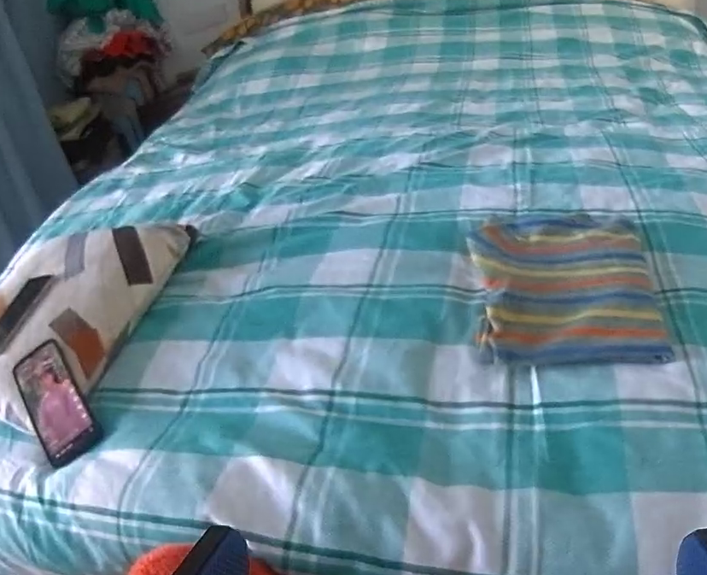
point column 642, row 495 camera range - 334 millimetres
point column 531, row 284 depth value - 554 millimetres
less depth (point column 281, row 125 vs point column 32, row 534) - point column 32, row 534
camera-to-point column 51, row 538 distance - 432 millimetres
distance camera to point column 195, row 225 - 874 millimetres
camera range to point column 393, row 105 - 1211 millimetres
